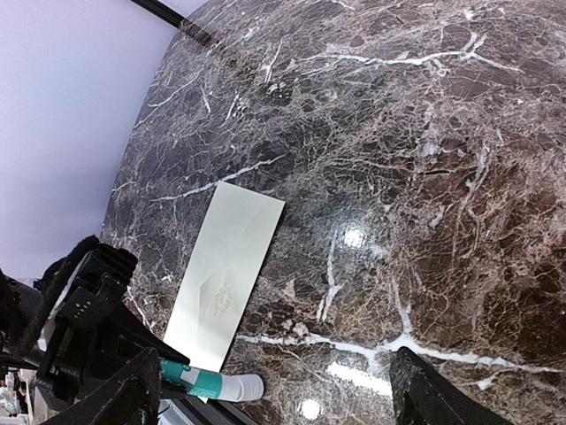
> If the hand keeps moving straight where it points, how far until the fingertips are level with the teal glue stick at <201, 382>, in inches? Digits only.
2.5
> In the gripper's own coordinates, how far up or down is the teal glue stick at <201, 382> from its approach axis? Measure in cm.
down 11.4
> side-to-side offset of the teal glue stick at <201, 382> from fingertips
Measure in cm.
left 5.6
